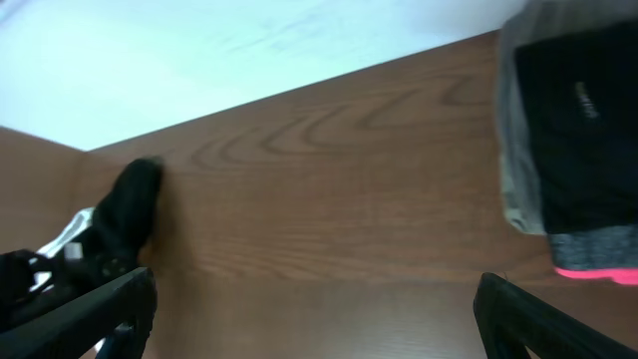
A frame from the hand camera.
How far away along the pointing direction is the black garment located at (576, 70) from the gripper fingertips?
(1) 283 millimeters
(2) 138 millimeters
1
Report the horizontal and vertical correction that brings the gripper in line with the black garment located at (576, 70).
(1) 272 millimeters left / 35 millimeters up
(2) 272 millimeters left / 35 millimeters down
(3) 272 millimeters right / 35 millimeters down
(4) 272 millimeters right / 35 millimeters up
4
